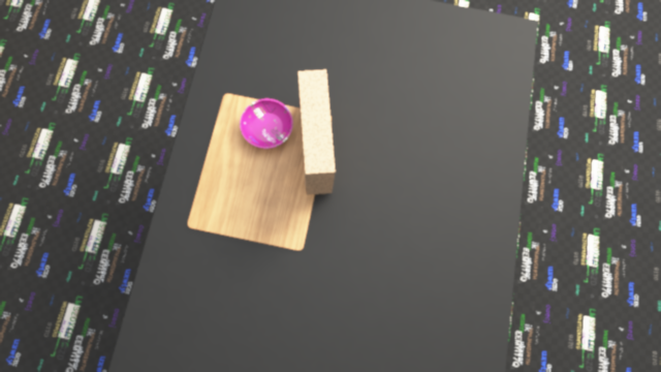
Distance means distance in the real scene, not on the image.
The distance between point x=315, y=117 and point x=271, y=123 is 0.179 meters.
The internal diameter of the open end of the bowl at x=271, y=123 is 0.102 meters.
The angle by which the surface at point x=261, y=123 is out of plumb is 90°.
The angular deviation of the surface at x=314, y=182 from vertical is 0°.
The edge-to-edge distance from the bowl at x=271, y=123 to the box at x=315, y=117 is 0.017 meters.
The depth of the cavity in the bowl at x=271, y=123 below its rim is 0.023 meters.
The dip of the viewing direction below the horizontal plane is 75°.
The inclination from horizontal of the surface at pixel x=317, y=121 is 0°.
